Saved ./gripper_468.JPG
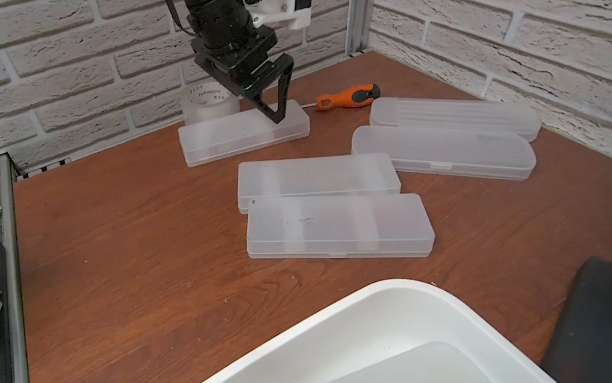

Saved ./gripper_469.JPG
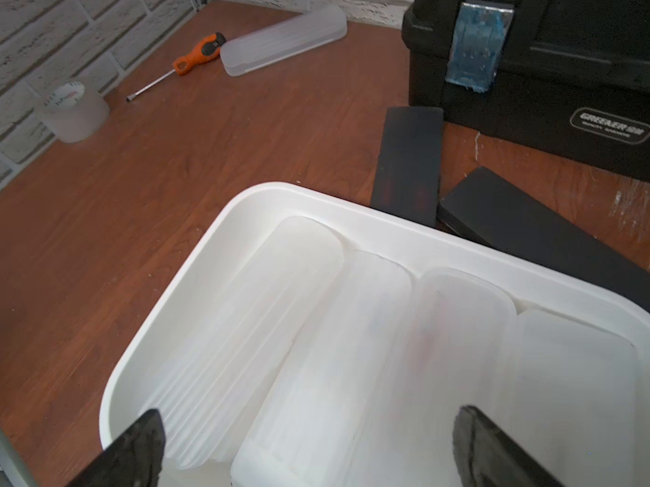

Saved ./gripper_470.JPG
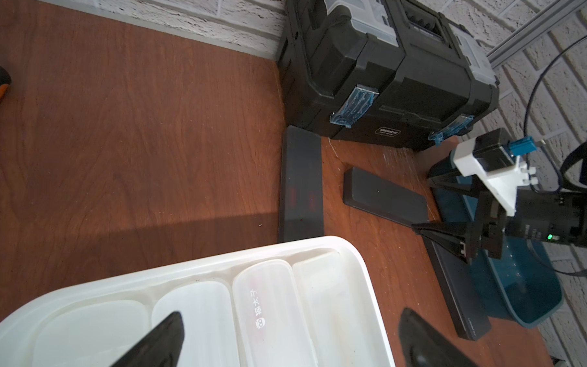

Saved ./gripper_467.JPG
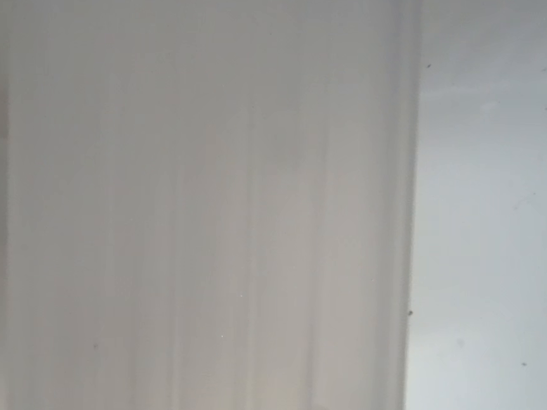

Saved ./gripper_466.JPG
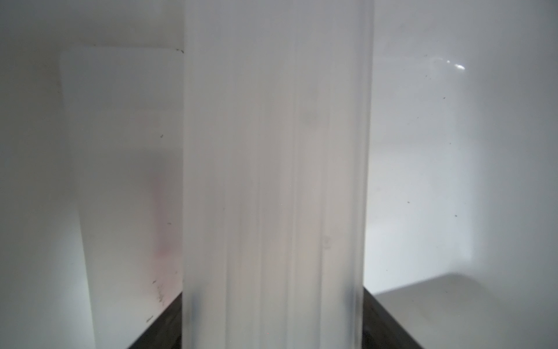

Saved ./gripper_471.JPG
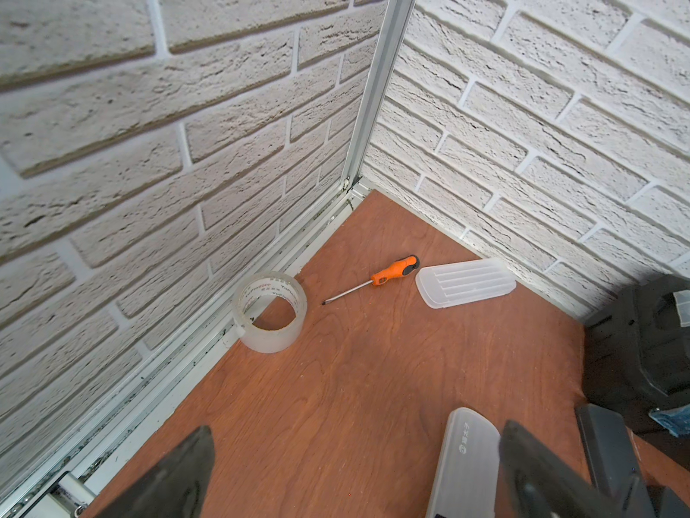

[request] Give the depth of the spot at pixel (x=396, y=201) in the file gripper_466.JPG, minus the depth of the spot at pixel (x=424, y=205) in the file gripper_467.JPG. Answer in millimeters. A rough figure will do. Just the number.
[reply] -28
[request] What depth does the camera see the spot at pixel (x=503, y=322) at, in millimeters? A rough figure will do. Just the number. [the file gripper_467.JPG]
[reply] 194
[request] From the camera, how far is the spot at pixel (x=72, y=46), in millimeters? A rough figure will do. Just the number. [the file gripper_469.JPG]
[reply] 584
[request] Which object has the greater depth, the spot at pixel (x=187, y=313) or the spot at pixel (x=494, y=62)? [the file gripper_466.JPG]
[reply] spot at pixel (x=494, y=62)
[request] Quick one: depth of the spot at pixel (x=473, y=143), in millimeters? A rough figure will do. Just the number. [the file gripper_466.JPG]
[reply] 166
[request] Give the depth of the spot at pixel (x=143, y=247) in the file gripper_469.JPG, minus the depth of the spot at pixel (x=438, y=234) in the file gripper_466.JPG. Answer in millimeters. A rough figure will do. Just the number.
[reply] 214
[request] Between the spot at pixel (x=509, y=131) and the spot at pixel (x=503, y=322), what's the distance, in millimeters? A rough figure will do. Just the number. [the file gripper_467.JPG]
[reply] 75
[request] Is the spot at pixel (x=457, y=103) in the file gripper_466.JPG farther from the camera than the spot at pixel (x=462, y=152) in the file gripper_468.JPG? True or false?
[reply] false
